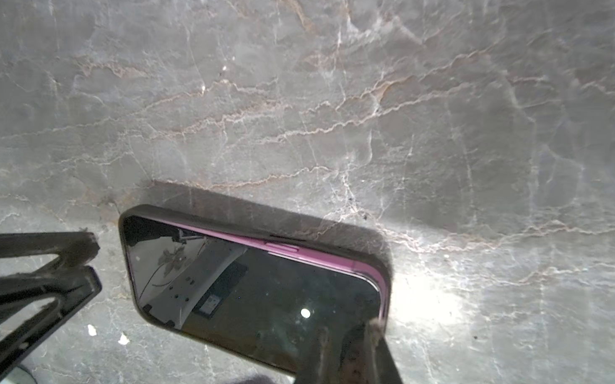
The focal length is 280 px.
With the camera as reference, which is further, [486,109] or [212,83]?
[212,83]

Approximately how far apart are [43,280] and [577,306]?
0.752 ft

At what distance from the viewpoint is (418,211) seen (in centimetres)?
12.4

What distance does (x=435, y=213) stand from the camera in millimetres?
121

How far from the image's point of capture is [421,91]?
0.368ft

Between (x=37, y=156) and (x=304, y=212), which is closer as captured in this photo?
(x=304, y=212)

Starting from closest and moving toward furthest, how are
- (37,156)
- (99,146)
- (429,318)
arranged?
1. (429,318)
2. (99,146)
3. (37,156)

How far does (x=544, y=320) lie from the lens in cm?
11.3

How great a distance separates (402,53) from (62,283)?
178 millimetres

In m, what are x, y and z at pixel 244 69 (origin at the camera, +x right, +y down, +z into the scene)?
(-0.029, -0.056, 0.141)

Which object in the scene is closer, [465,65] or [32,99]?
[465,65]

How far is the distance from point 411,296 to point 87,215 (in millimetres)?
207

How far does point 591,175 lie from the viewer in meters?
0.095

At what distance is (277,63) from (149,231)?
0.112 meters

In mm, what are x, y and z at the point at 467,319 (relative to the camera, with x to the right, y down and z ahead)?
(76, 56, 126)

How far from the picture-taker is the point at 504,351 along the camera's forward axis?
123 mm

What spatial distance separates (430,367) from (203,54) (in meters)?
0.186

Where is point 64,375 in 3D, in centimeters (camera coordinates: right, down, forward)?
(-19.1, 13.7, 26.3)

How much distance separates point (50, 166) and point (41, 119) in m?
0.028

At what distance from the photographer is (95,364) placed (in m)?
0.243

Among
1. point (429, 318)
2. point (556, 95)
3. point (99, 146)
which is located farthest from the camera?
point (99, 146)

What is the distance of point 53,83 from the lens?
19.0cm

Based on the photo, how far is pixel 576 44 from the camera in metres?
0.089
